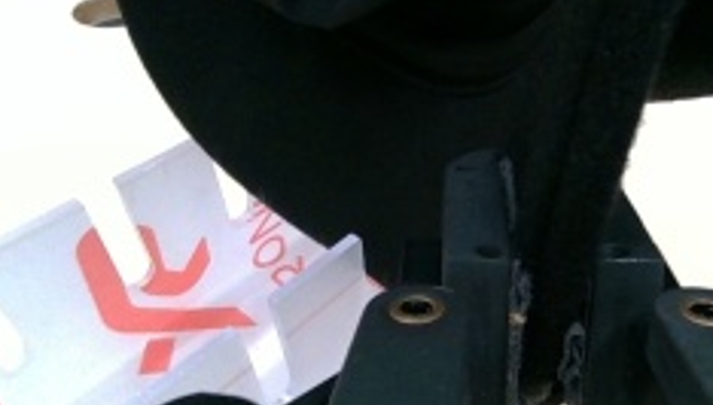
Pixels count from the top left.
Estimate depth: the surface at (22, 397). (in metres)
From the viewpoint of this photo, the surface at (22, 397) is 0.202 m away.

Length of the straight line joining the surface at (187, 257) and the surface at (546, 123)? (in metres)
The surface at (187, 257) and the surface at (546, 123) are 0.171 m apart.

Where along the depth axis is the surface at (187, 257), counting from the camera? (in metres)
The distance from the camera to the surface at (187, 257) comes out to 0.221 m.

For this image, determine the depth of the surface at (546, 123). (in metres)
From the lens, the surface at (546, 123) is about 0.068 m away.

